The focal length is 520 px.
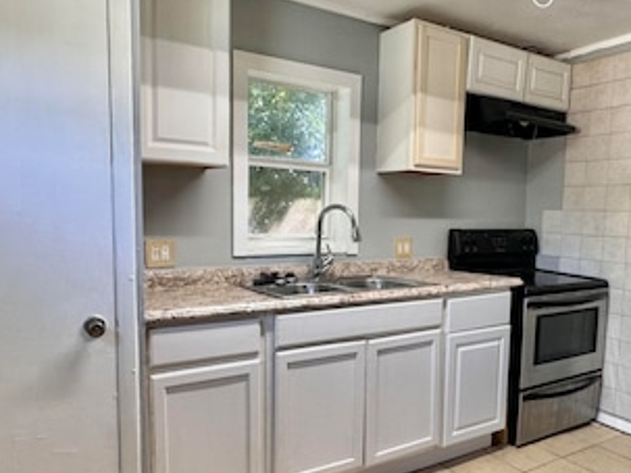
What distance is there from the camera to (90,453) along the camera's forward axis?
5.74 feet

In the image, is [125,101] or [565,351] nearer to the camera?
[125,101]

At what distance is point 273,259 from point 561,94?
2.10 meters

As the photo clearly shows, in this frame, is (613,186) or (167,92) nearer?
(167,92)

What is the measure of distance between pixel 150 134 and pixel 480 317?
1.75 m

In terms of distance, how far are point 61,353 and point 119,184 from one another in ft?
1.83

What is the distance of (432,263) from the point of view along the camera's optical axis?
3204 millimetres

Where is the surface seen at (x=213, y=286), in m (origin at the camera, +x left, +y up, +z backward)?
(0.46, -0.25, -2.54)

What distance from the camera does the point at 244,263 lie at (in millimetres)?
2677

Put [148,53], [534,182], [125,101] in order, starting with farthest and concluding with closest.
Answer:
1. [534,182]
2. [148,53]
3. [125,101]

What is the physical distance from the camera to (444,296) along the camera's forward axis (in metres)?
2.50

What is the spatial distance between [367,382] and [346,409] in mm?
149

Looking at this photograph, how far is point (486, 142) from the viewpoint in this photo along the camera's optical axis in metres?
3.39

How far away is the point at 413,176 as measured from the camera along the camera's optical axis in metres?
3.13

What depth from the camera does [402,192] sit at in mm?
3112

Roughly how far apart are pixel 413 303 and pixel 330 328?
459 mm

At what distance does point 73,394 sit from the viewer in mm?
1725

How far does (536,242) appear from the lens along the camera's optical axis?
3.49 metres

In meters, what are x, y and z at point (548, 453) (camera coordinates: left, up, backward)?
(-1.30, -1.20, -2.70)

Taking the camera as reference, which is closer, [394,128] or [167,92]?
[167,92]

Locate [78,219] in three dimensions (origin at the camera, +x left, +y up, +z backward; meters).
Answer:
(0.72, 0.04, -1.72)

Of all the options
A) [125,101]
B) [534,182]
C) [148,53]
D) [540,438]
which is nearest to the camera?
[125,101]

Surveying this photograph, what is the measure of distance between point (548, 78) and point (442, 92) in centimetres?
84
